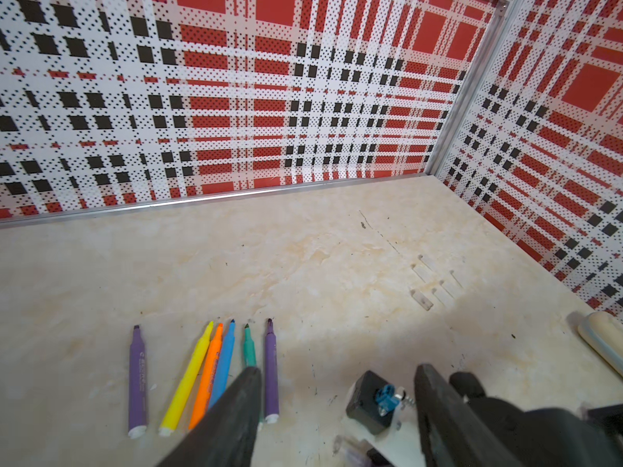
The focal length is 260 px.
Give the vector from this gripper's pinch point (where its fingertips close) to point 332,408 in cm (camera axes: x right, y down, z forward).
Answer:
(1.8, 15.3, 23.1)

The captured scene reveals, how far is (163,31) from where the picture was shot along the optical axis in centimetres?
41.4

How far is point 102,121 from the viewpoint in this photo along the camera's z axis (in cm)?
46.2

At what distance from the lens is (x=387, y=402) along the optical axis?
0.204 meters

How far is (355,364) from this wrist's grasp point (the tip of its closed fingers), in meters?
0.302

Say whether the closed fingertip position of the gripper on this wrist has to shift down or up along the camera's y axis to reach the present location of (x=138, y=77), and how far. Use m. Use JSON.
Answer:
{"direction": "up", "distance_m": 0.280}

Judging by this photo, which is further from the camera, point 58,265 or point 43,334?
point 58,265

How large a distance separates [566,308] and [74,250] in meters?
0.897

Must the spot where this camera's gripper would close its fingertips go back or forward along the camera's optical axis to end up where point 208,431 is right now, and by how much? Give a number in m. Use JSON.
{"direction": "back", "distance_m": 0.028}

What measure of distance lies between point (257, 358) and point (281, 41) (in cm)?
49.7

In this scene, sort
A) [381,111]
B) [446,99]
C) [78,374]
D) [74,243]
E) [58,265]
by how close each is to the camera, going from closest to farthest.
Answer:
[78,374]
[58,265]
[74,243]
[381,111]
[446,99]

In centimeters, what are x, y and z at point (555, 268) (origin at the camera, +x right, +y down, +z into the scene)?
(61.6, 8.3, 60.6)

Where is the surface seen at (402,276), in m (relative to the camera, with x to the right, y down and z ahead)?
(0.179, 0.078, 0.495)

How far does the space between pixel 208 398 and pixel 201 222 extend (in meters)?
0.299

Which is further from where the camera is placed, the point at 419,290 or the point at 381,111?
the point at 381,111

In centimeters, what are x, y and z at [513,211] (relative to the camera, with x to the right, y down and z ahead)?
(55.9, -5.7, 67.3)

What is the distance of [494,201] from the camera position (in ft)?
2.347

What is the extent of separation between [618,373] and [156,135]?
0.905 m

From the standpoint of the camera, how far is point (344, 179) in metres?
0.754

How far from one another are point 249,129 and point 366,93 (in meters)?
0.287

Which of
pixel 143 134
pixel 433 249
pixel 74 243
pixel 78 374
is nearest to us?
pixel 78 374

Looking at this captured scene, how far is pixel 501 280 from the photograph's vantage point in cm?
52.7

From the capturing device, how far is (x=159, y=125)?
49.8cm

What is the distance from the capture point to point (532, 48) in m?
0.569

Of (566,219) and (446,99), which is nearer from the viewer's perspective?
(566,219)

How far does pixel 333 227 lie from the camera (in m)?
0.568

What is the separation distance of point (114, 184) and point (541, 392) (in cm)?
80.1
